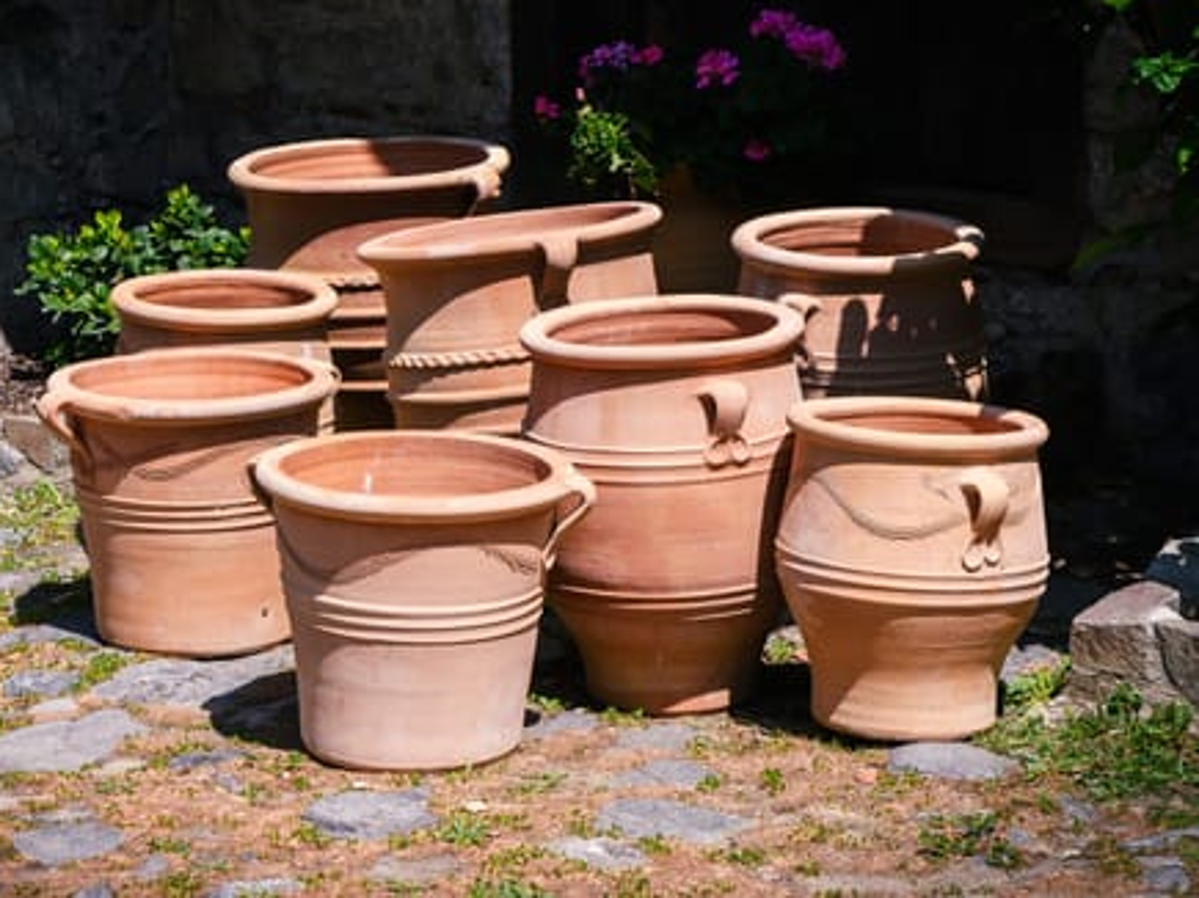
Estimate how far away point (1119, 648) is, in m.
5.488
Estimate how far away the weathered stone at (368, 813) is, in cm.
508.6
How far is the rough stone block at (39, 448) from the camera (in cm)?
773.8
